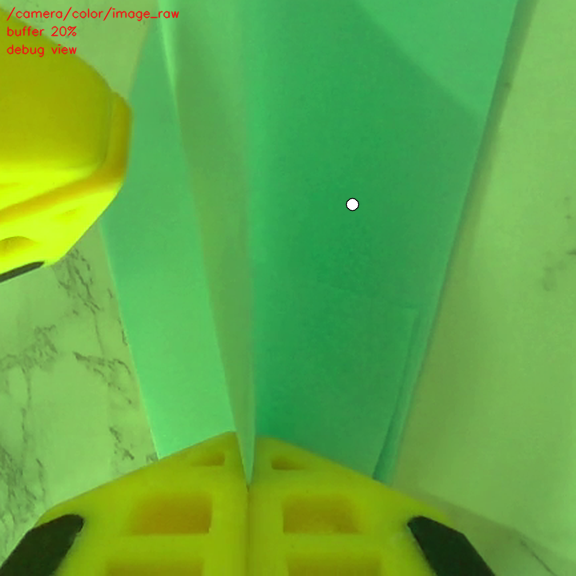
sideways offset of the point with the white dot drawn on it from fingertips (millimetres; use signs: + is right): +19
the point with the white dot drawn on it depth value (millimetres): 95
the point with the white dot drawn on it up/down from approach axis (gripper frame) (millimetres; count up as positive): +41
